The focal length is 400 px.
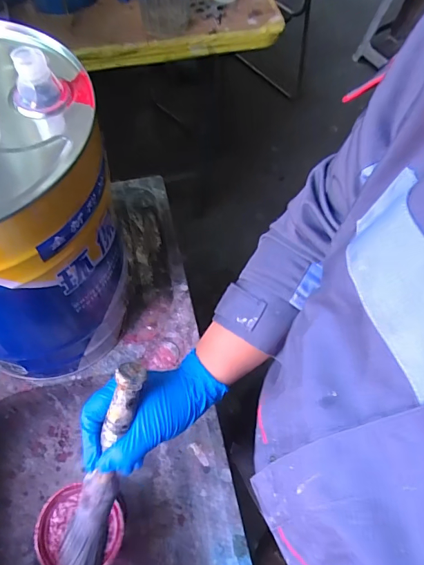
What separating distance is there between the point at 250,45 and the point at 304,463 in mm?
775

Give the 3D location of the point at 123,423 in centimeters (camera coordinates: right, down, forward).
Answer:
(-7.8, 12.5, 34.5)

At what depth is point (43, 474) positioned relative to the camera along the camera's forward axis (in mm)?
596

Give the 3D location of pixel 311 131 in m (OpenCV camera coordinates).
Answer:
(0.423, -0.645, 1.766)

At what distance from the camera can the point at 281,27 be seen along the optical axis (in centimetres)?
76.6

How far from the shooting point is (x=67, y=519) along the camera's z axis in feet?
1.611

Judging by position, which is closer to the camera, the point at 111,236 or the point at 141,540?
the point at 111,236

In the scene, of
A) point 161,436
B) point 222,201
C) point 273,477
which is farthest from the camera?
point 222,201

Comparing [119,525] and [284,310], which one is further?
[119,525]

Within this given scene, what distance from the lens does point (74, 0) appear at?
0.787 metres

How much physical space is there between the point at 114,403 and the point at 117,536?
24.8cm

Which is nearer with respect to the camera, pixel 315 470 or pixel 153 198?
pixel 315 470

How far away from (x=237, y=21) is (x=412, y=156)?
0.688 meters

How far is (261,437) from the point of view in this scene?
32.2cm

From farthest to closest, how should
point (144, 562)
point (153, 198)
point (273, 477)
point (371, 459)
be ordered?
point (153, 198)
point (144, 562)
point (273, 477)
point (371, 459)

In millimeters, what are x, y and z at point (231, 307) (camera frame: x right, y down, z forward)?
(18, 24, 384)

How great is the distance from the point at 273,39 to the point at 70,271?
0.654 metres

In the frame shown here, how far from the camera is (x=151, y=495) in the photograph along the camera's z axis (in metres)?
0.596

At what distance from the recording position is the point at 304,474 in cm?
24.6

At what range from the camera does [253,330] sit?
37.2 centimetres

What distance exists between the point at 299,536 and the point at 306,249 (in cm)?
22.3

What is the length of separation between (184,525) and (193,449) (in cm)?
14.0

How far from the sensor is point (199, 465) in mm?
518
